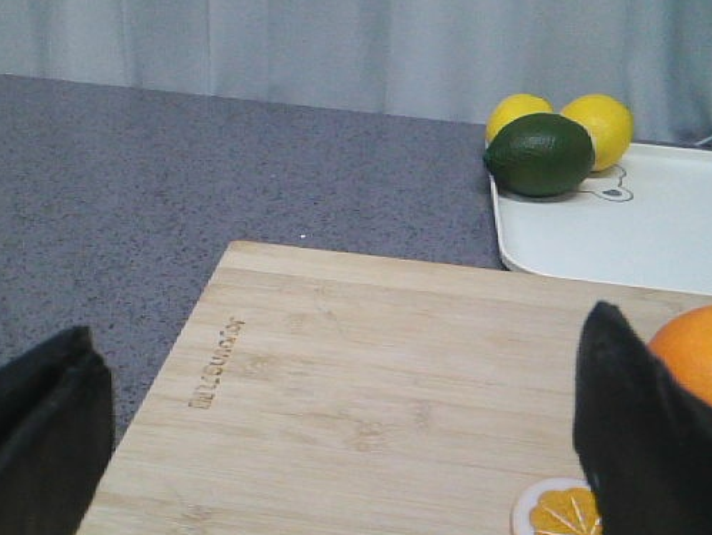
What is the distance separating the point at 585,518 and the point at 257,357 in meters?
0.168

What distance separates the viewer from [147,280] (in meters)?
0.442

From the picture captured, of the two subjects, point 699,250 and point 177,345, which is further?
point 699,250

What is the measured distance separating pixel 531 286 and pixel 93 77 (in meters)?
0.554

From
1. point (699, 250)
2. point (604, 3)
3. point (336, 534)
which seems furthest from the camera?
point (604, 3)

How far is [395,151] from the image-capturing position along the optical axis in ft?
2.140

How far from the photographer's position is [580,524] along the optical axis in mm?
282

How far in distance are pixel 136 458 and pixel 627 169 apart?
515 mm

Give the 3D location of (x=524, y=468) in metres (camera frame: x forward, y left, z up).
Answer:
(0.309, -0.073, -0.087)

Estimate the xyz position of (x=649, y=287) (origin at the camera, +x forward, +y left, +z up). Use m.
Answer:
(0.470, -0.197, -0.013)

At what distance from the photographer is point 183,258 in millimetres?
466

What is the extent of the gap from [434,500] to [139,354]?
0.589 ft

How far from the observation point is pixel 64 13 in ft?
2.370

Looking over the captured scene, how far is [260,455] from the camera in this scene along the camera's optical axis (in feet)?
1.000

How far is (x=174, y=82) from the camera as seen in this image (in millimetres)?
747

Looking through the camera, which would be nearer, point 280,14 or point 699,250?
point 699,250

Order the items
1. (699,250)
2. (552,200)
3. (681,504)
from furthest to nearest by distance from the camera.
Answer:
(552,200) > (699,250) > (681,504)

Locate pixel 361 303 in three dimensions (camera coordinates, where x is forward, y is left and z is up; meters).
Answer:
(0.406, -0.003, -0.021)

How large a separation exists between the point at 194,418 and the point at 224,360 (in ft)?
0.138

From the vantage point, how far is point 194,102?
73.5 cm

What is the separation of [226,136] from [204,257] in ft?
0.733

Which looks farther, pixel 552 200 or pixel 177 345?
pixel 552 200

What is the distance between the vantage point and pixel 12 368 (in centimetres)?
8.6
